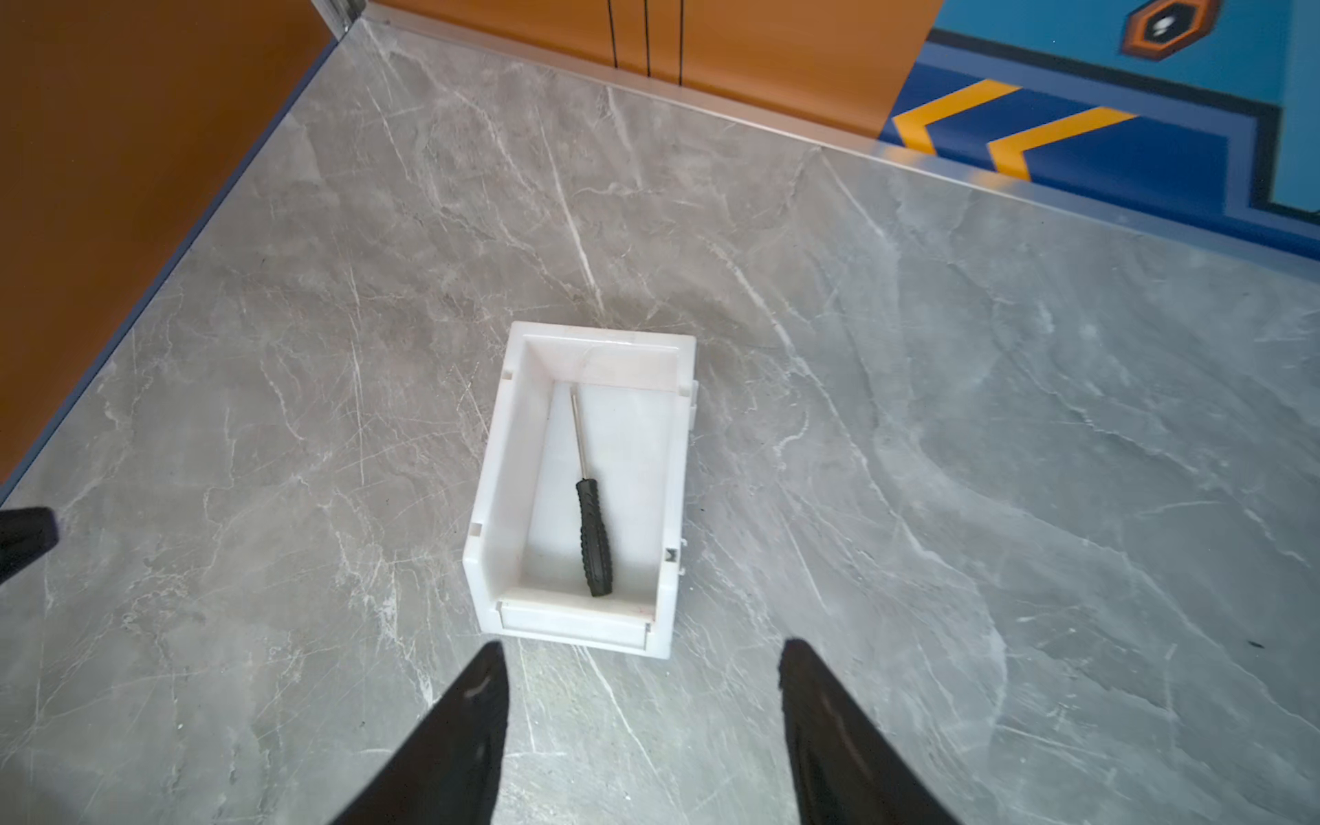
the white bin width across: 12 cm
